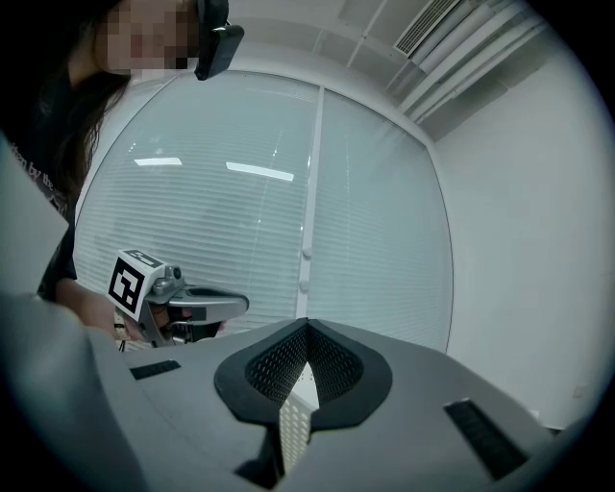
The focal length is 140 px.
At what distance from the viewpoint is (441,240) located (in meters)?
0.765

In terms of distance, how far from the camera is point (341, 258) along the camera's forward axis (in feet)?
1.720

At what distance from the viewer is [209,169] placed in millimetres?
437

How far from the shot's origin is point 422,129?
1052 millimetres

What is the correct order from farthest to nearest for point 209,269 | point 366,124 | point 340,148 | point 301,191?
1. point 366,124
2. point 340,148
3. point 301,191
4. point 209,269

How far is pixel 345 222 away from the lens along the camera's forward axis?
55.6 centimetres

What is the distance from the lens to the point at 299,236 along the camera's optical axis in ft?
1.612

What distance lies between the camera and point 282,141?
0.544 metres

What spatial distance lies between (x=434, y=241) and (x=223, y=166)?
3.832 ft

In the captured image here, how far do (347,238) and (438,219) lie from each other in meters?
0.806

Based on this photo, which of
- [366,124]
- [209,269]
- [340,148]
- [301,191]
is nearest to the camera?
[209,269]

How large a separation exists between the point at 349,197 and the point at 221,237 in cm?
51.0

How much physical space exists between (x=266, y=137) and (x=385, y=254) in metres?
0.723

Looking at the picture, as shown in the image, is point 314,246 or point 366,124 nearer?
point 314,246

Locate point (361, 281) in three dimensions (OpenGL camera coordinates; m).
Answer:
(0.208, -0.137, -0.534)

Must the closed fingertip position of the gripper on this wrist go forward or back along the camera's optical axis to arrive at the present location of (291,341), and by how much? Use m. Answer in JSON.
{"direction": "back", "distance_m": 0.027}

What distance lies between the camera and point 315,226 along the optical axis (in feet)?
1.678

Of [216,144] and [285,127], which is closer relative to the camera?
[216,144]

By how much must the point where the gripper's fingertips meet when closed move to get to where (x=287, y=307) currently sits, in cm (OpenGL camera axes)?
(-5.8, -14.7, -33.7)

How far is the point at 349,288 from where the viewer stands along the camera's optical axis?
20.20 inches

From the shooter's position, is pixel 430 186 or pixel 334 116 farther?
pixel 430 186

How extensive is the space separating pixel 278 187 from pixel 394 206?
57.3 cm

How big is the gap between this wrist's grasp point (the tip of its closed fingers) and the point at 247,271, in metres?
0.369

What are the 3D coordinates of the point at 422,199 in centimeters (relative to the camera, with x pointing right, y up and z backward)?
(73.2, 29.8, -76.6)

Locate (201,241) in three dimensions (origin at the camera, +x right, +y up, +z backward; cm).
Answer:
(-33.5, 1.3, -39.6)

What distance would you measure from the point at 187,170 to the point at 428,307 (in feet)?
4.233

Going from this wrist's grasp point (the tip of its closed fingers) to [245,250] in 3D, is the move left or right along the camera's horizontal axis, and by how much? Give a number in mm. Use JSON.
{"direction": "left", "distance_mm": 190}
